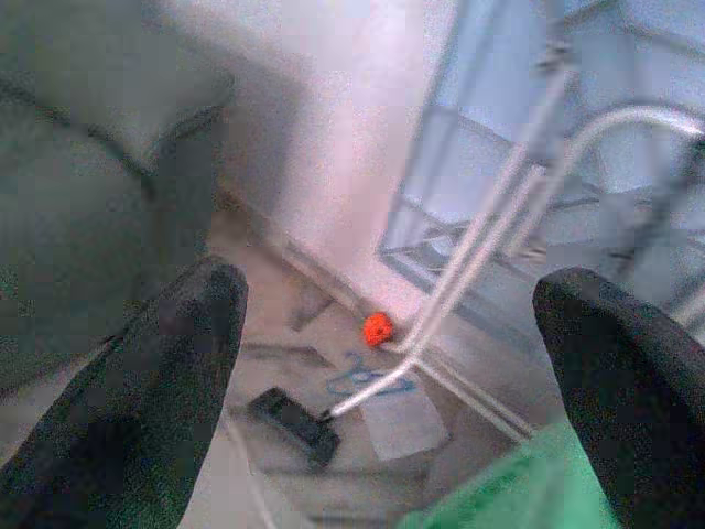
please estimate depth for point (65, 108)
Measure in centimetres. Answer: ~87.4 cm
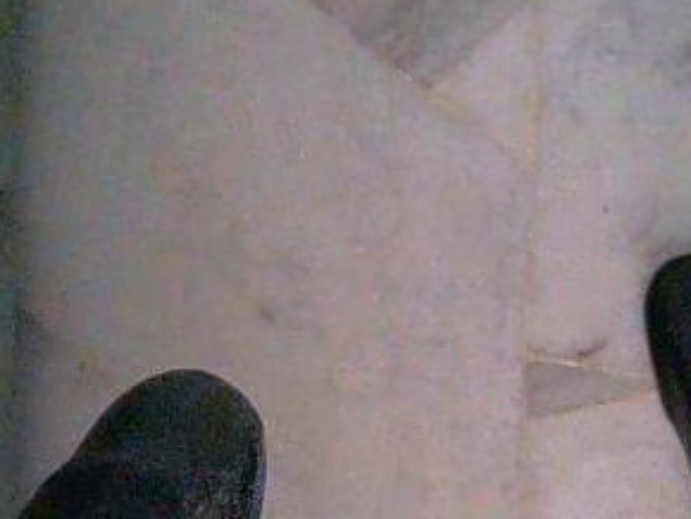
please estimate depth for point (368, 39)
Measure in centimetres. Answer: ~65.5 cm
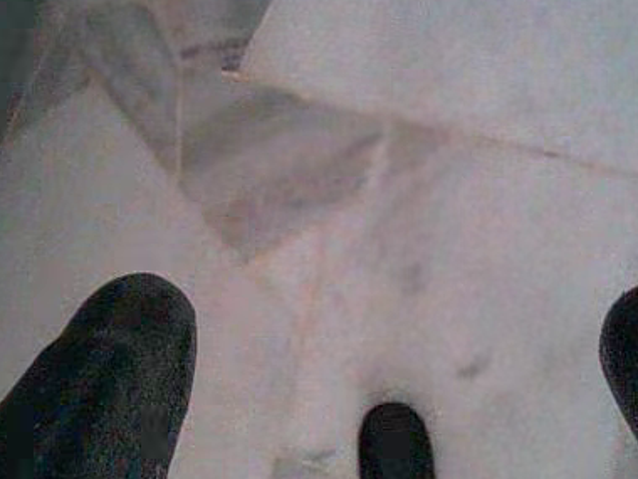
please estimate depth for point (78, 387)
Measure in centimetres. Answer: ~7.4 cm
